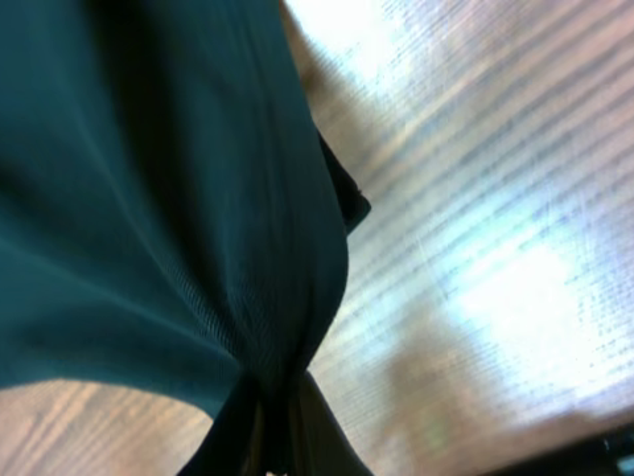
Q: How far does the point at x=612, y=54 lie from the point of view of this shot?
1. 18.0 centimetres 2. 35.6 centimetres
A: 1.
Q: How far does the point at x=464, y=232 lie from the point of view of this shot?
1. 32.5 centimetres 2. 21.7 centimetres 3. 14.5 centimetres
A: 2.
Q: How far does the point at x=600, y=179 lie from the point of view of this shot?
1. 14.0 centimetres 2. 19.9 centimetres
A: 2.
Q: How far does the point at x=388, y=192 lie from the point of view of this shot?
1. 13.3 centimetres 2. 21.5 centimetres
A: 2.
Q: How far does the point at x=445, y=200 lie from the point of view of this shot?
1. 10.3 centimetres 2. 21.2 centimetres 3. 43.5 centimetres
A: 2.
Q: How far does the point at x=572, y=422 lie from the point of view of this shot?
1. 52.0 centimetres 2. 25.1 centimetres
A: 2.
